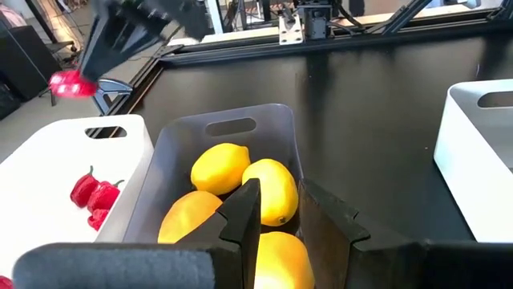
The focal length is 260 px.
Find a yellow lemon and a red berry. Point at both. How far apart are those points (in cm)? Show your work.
Yellow lemon: at (195, 207), depth: about 21.4 cm
Red berry: at (94, 220), depth: about 25.9 cm
Offset across the image: about 11.5 cm
Depth offset = 25.9 - 21.4 = 4.5 cm
Total distance = sqrt(offset across the image^2 + depth offset^2) = sqrt(11.5^2 + 4.5^2) = 12.3 cm
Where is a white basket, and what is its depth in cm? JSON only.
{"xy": [43, 220], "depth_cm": 29.9}
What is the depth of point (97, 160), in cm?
33.5
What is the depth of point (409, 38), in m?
0.516
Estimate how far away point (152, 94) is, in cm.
51.0
